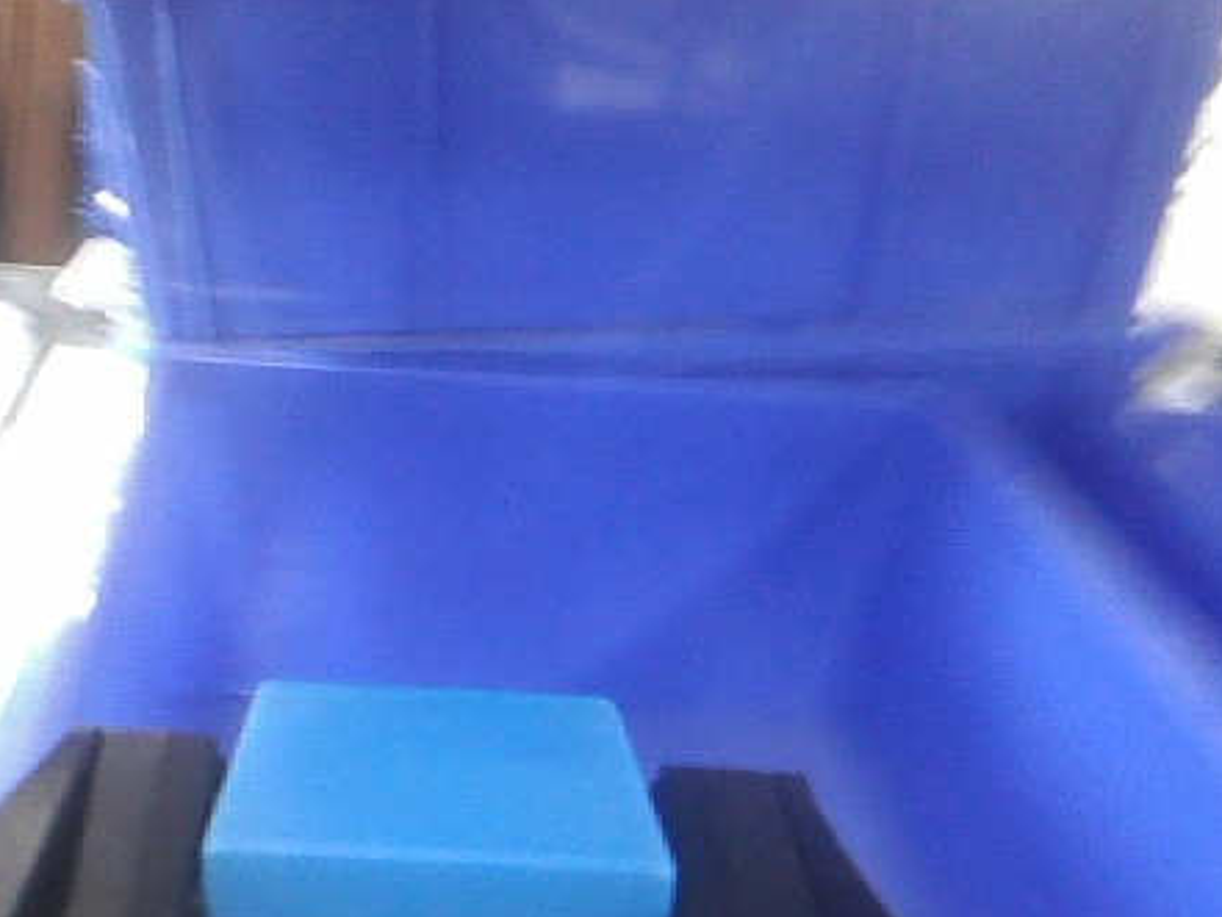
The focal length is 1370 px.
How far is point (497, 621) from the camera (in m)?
0.628
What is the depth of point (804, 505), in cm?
60.8
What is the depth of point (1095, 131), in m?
0.566
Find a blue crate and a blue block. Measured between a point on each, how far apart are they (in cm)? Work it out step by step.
Blue crate: pixel (411, 142), depth ≈ 54.6 cm
Blue block: pixel (441, 865), depth ≈ 10.0 cm
Gap in the image plane ≈ 18.6 cm
Depth gap = 54.6 - 10.0 = 44.6 cm
Distance = sqrt(gap in the image plane^2 + depth gap^2) = sqrt(18.6^2 + 44.6^2) = 48.3 cm
